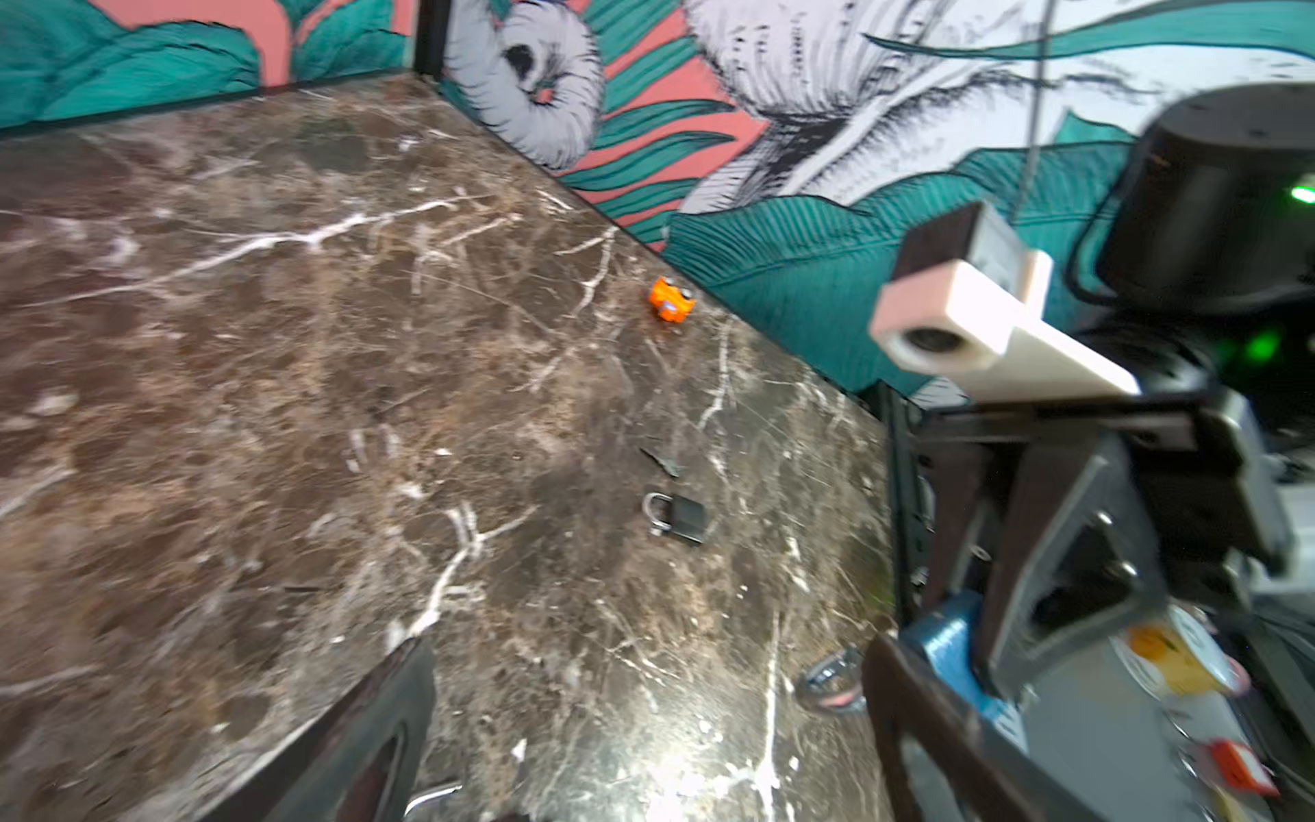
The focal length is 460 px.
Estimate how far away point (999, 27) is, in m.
0.418
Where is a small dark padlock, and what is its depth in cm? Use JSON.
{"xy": [677, 518], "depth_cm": 34.2}
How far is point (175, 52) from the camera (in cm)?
37.5
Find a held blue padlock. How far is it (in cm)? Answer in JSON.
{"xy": [943, 640], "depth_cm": 14.8}
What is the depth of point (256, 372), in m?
0.277
